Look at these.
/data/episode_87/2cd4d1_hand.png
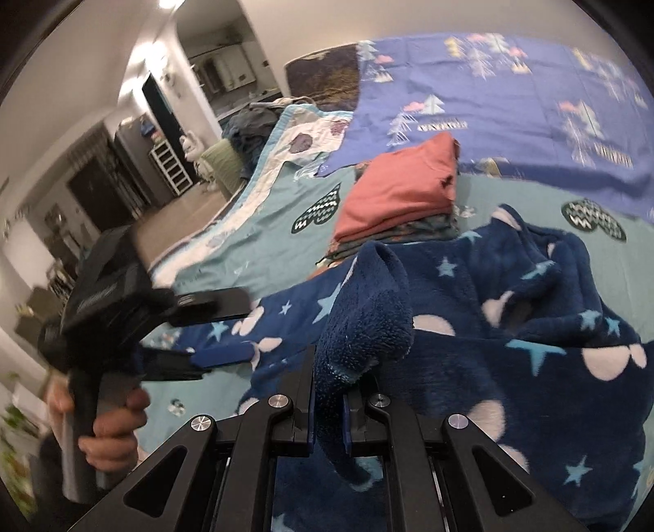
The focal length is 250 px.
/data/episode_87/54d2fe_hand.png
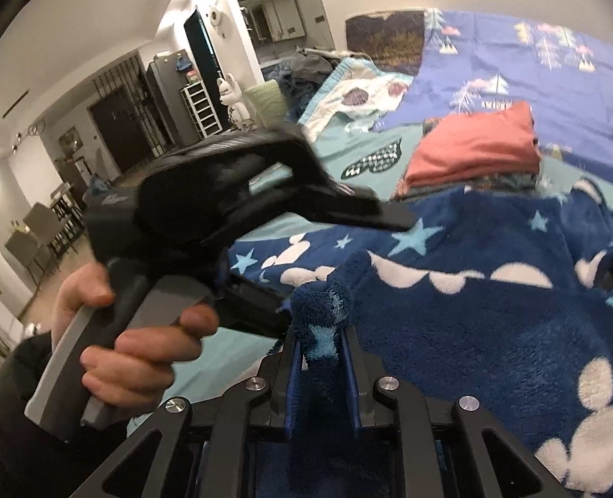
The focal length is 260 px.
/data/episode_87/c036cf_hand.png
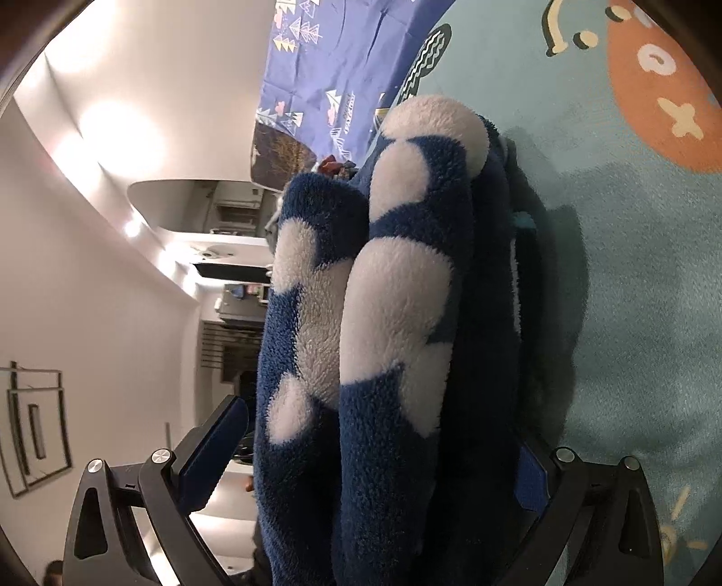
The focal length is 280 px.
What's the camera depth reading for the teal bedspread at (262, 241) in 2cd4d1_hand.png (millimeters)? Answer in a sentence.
It's about 642 mm away.

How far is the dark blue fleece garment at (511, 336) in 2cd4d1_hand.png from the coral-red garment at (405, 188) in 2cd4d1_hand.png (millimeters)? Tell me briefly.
roughly 230 mm

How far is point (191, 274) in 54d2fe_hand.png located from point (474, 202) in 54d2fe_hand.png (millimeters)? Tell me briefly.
Straight line: 241 mm.

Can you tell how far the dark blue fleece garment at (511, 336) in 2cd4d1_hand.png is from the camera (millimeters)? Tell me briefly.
Approximately 164 mm.

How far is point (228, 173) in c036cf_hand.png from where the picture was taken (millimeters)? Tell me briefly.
About 1591 mm.

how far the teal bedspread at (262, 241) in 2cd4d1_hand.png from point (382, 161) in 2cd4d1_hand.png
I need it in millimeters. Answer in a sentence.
I'd say 366 mm.

